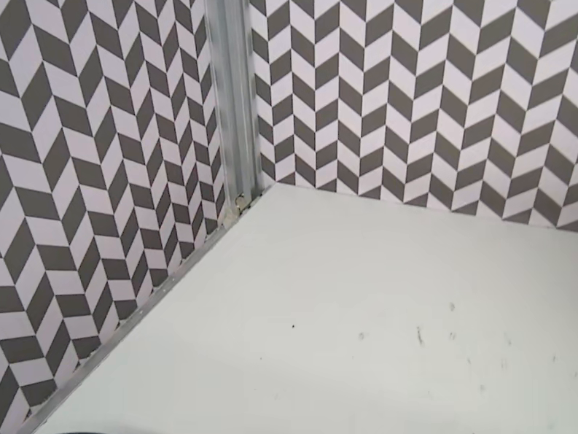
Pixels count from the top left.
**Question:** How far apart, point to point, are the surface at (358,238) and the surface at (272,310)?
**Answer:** 0.125m

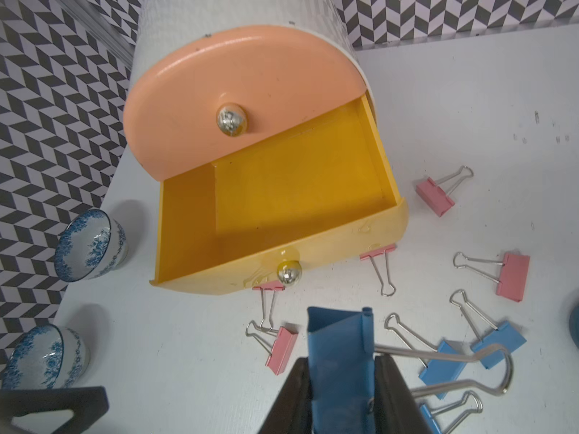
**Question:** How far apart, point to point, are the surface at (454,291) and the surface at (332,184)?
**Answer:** 0.196m

